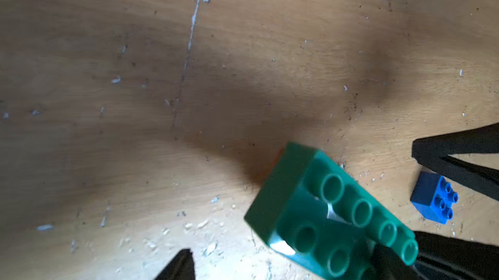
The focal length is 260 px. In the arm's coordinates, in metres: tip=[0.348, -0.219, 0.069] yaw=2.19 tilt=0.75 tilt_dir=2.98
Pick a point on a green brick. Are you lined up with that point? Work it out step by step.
Green brick: at (312, 213)
Where the gripper would land if it went straight down: (218, 212)
Error right in the image: about 0.005 m
Error up in the image: about 0.019 m
Image right, in the arm's axes = (cos(yaw), sin(yaw)) = (cos(2.19), sin(2.19)) = (-0.580, 0.814)
Image up, in the arm's axes = (-sin(yaw), cos(yaw)) = (-0.814, -0.580)
Move = error right * image right + error up * image up = 0.005 * (-0.580, 0.814) + 0.019 * (-0.814, -0.580) = (-0.018, -0.007) m
Goal = tip + move = (0.348, -0.219) + (-0.018, -0.007) = (0.330, -0.226) m
Distance to move = sqrt((-0.018)^2 + (-0.007)^2) = 0.019 m
Lined up (within 0.02 m)? 0.019 < 0.02, so yes
